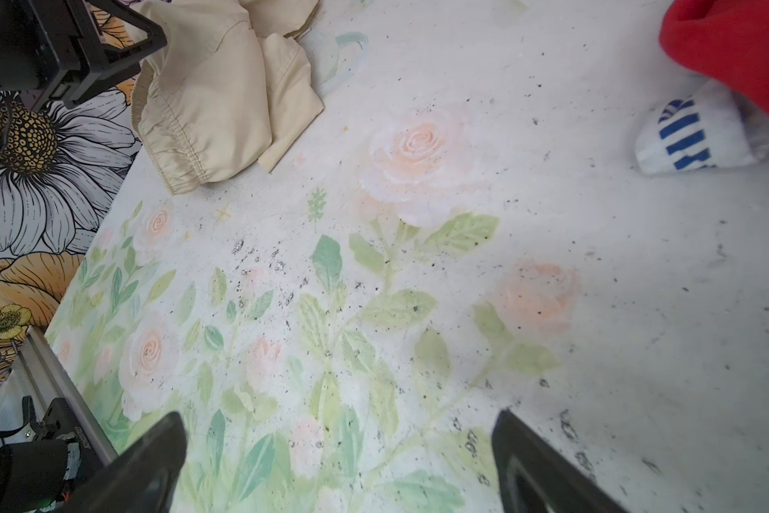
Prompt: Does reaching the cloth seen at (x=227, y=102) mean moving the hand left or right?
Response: Left.

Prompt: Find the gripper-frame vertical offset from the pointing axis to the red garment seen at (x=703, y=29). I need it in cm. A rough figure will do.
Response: Up by 11 centimeters.

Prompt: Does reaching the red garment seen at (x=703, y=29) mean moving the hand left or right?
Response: Right.

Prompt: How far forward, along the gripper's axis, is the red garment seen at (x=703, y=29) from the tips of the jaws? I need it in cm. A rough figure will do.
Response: 10 centimeters.

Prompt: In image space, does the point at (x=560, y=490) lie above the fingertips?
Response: No.

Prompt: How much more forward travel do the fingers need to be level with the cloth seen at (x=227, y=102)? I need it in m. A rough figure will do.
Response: 0.30 meters.

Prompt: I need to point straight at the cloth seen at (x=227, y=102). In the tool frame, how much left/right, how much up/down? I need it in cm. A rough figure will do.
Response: Left by 12 centimeters / up by 7 centimeters.

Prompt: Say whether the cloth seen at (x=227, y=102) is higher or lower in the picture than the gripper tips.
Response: Higher.

